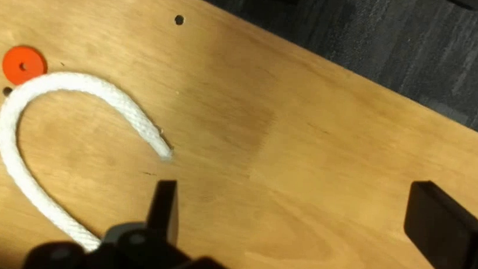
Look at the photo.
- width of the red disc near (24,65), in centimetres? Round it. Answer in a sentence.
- A gripper closing on the red disc near (24,65) needs an opening of about 4 cm.
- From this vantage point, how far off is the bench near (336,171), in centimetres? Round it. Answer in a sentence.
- The bench near (336,171) appears at a camera distance of 45 cm.
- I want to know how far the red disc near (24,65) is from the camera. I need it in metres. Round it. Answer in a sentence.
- The camera sees the red disc near (24,65) at a depth of 0.40 m.
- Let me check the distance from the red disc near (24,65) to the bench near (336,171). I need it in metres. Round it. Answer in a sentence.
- The actual distance between the red disc near (24,65) and the bench near (336,171) is close to 0.32 m.
